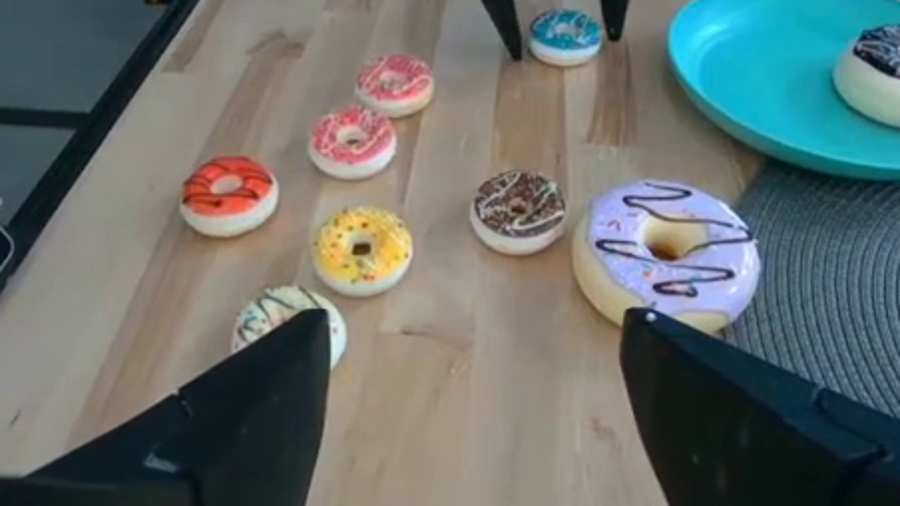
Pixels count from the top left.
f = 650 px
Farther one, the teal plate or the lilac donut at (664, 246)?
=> the teal plate
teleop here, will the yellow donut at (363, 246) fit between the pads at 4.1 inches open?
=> yes
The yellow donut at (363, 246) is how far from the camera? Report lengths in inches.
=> about 12.4 inches
